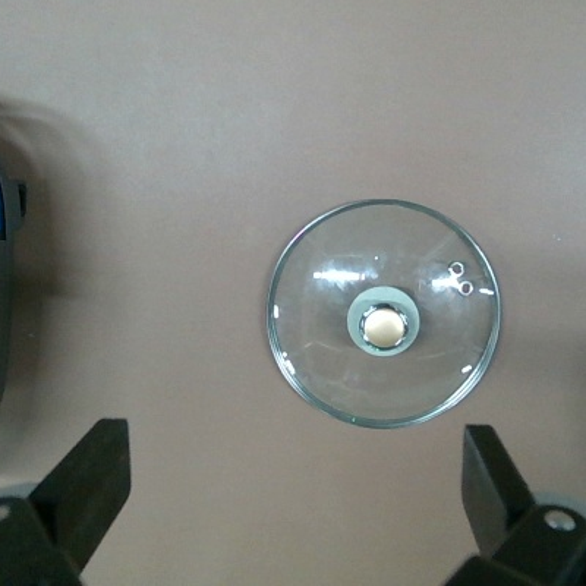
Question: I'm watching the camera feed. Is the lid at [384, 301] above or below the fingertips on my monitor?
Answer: above

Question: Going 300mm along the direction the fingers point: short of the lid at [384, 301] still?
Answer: yes

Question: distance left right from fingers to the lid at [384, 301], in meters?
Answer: right by 0.06m

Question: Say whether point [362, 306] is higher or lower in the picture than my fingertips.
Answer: higher

